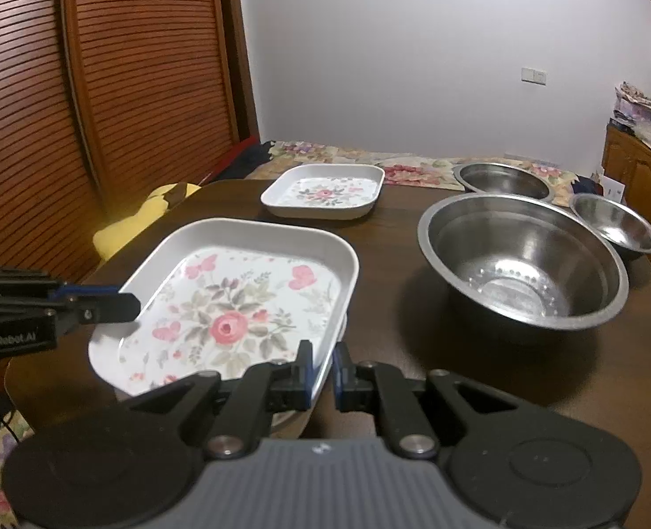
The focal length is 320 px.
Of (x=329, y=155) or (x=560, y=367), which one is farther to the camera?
(x=329, y=155)

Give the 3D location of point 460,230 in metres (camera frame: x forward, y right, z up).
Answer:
(0.268, 0.118, 0.030)

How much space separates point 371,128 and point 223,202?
1902 millimetres

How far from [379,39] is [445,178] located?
4.093ft

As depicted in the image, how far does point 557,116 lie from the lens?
1560mm

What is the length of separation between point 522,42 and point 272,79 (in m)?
1.76

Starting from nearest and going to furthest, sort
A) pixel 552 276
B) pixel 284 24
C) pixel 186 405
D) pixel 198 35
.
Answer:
pixel 186 405
pixel 552 276
pixel 198 35
pixel 284 24

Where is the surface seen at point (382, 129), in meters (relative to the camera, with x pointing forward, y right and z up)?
(2.080, 0.392, 0.925)

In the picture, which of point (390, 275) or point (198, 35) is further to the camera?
point (198, 35)

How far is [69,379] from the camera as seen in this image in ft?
0.68

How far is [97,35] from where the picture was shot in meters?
0.57

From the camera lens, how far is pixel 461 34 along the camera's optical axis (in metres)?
1.52

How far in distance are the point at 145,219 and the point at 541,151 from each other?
2253 millimetres

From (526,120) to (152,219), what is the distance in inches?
84.87

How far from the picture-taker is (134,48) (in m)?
0.71

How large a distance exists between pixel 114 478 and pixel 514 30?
2328mm

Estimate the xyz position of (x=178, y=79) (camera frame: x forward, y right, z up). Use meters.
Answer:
(0.936, -0.521, 0.661)

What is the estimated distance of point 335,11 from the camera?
166.9 cm

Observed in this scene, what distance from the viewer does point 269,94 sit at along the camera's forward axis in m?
2.18

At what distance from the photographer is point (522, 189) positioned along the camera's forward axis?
367 millimetres

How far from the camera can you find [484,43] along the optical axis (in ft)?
4.90

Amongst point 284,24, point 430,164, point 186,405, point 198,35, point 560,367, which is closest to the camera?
point 186,405

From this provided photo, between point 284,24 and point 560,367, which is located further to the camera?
point 284,24
